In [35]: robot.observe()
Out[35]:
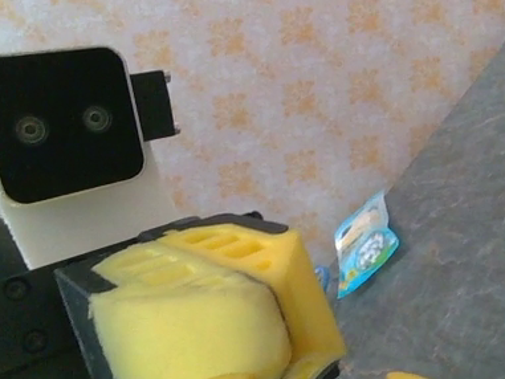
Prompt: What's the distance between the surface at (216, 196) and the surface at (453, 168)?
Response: 32.1 cm

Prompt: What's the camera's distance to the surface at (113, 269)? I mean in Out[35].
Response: 12.9 cm

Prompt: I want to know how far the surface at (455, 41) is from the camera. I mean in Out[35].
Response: 71.6 cm

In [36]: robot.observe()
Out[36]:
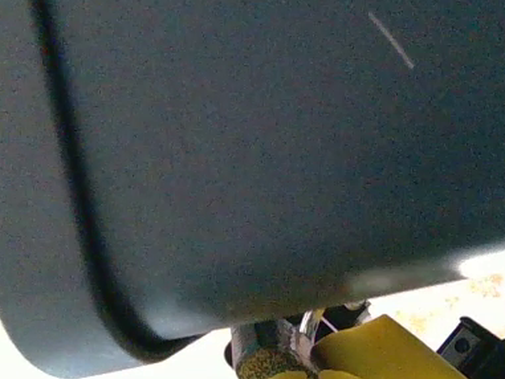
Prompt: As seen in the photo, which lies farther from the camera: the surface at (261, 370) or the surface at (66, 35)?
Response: the surface at (261, 370)

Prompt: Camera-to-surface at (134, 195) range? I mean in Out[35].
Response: 17.6 cm

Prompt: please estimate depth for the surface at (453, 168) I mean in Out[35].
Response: 56.6 cm

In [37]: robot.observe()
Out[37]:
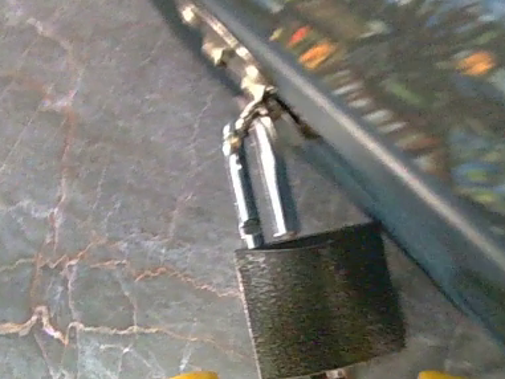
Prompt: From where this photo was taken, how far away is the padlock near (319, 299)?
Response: 9.9 cm

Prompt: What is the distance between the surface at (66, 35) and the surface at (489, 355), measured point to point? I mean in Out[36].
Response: 17.0 cm

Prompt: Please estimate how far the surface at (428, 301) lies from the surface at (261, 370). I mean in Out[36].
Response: 62.9 cm

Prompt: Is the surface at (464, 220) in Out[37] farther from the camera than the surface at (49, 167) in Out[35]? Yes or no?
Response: no

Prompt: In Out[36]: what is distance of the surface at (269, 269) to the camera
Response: 8.5 cm

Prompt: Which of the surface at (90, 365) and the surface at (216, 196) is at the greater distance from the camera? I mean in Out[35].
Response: the surface at (216, 196)

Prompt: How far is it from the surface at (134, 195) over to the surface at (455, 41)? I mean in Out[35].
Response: 66.8 cm

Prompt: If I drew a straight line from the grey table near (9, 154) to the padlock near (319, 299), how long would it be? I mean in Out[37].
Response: 11.9 cm

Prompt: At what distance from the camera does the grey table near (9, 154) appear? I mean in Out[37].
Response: 17.2 cm

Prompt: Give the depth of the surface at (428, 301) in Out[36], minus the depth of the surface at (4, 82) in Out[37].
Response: 50.0 cm

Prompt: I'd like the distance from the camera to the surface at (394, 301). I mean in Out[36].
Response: 69.8 cm

